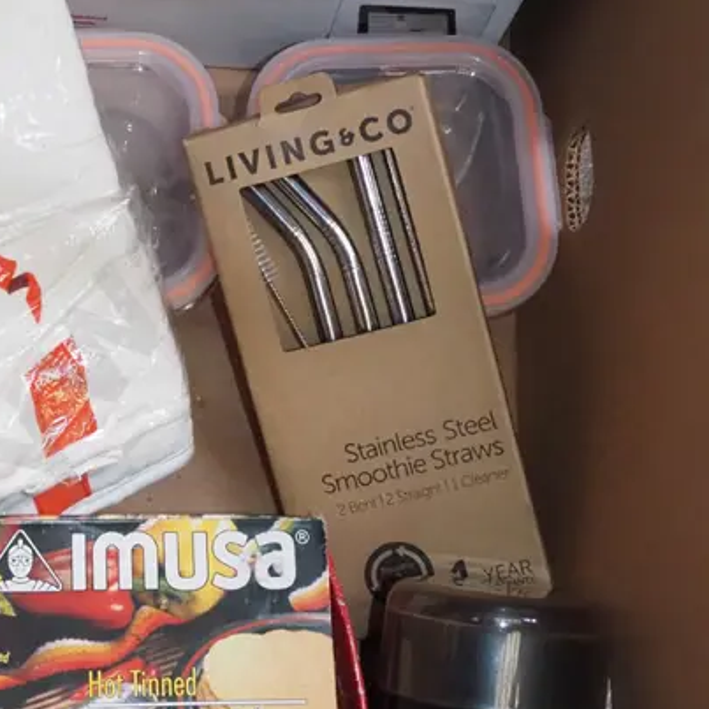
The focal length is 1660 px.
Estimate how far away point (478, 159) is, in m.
0.752
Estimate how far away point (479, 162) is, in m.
0.752
